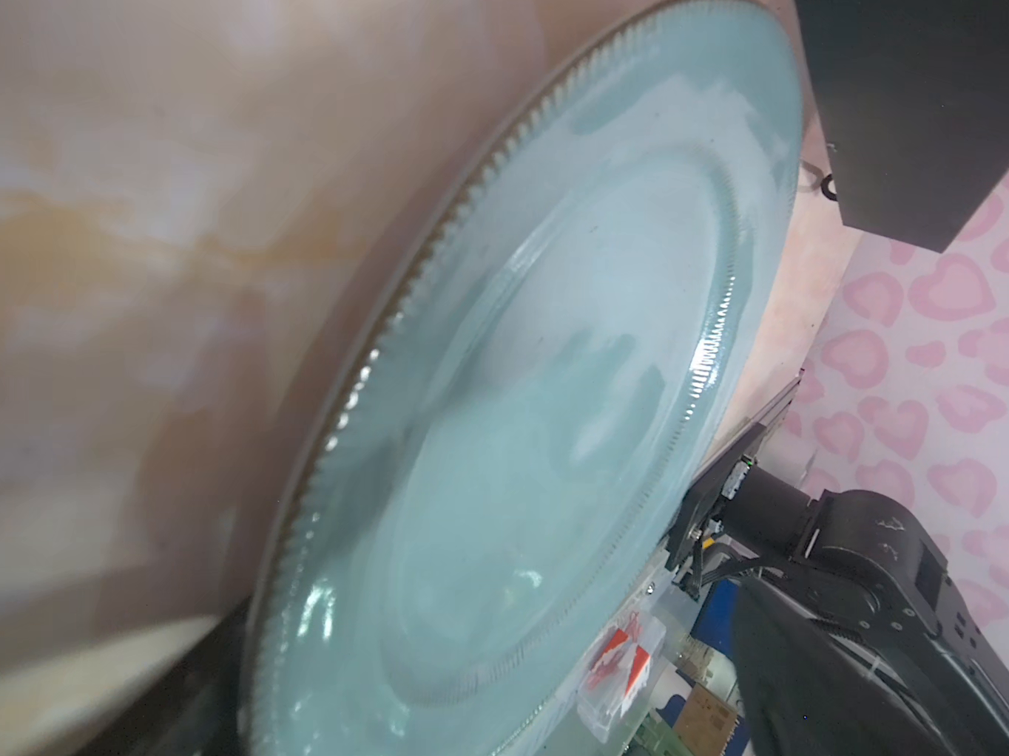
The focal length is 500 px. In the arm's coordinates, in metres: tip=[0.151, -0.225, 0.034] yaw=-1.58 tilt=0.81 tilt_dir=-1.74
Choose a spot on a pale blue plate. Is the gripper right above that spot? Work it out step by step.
Pale blue plate: at (489, 485)
Going straight down, the gripper lands at: (425, 532)
Gap right in the image ≈ 0.019 m
Gap up in the image ≈ -0.003 m
Image right, in the arm's axes = (cos(yaw), sin(yaw)) = (cos(-1.58), sin(-1.58)) = (-0.009, -1.000)
Image up, in the arm's axes = (-sin(yaw), cos(yaw)) = (1.000, -0.009)
Move = gap right · image right + gap up · image up = 0.019 · (-0.009, -1.000) + (-0.003) · (1.000, -0.009) = (-0.003, -0.019) m
Goal = tip + move = (0.151, -0.225) + (-0.003, -0.019) = (0.148, -0.244) m
Length of the move = √((-0.003)² + (-0.019)²) = 0.019 m
Lined up (within 0.02 m)? 0.019 < 0.02, so yes
